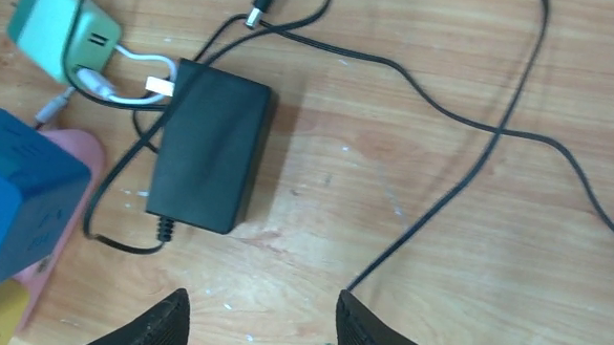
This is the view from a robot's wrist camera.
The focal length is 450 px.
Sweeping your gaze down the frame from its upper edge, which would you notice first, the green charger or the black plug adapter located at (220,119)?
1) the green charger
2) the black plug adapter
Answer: 1
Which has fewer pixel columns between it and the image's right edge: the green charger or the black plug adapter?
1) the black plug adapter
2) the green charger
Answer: 1
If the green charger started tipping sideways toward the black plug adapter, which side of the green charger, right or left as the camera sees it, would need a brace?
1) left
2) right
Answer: 2
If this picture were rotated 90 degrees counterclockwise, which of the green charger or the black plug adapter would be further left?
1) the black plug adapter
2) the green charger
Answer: 2
